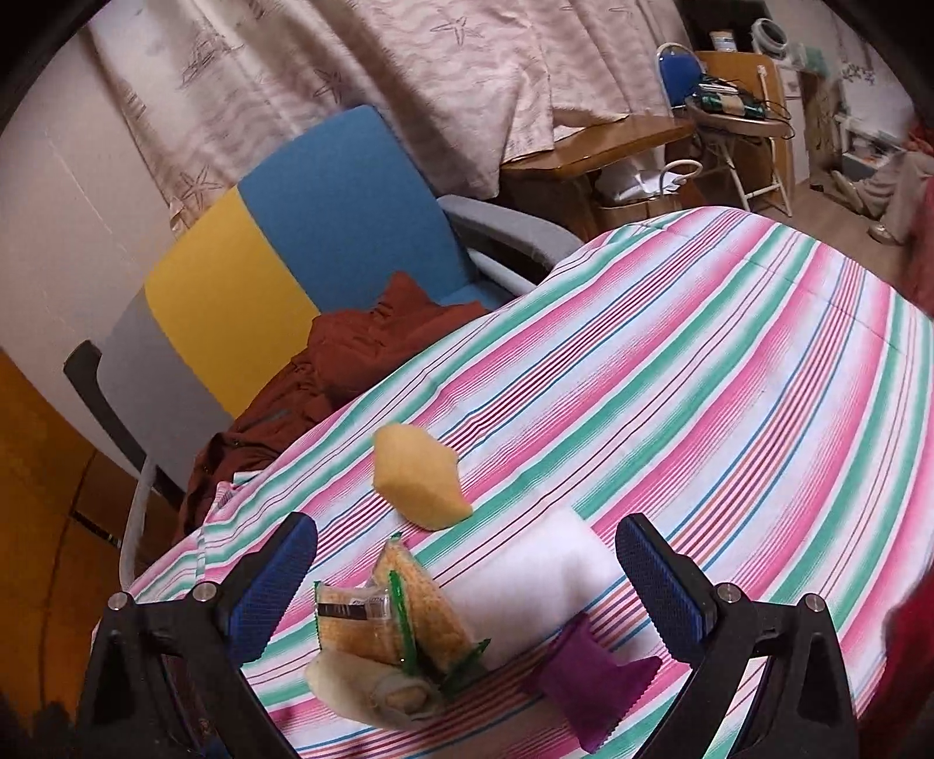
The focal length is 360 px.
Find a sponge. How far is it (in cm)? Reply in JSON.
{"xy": [417, 475], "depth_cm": 21.6}
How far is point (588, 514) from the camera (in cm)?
21.1
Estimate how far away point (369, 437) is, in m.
0.338
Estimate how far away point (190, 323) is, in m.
0.682
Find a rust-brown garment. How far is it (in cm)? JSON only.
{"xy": [349, 343], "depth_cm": 39.0}
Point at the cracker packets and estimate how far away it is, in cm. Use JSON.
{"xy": [379, 623], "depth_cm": 17.3}
